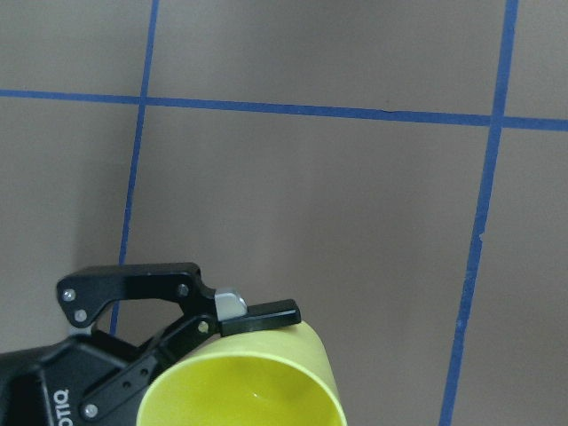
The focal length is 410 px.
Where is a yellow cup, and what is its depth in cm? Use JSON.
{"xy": [285, 358], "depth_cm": 14.1}
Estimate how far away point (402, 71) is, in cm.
39.1
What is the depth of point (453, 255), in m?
0.373
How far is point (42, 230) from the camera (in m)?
0.552
